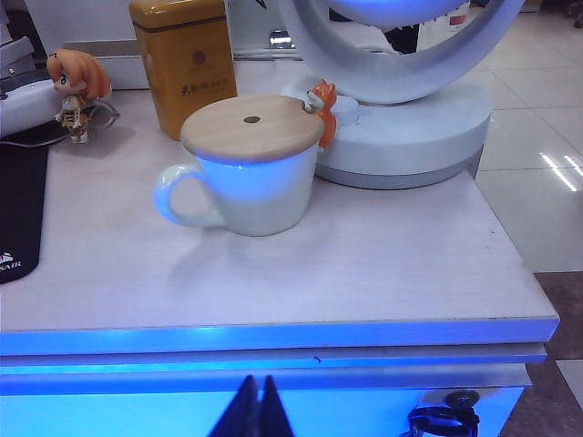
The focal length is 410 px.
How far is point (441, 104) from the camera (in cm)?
37.8
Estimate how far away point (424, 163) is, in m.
0.346
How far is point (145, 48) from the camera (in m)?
0.414
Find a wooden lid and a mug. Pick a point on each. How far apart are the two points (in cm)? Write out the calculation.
Wooden lid: at (258, 127), depth ≈ 29.1 cm
Mug: at (260, 199), depth ≈ 29.2 cm
Gap across the image ≈ 5.1 cm
Depth gap = 29.2 - 29.1 = 0.1 cm
Total distance = √(gap across the image² + depth gap²) = √(5.1² + 0.1²) = 5.1 cm
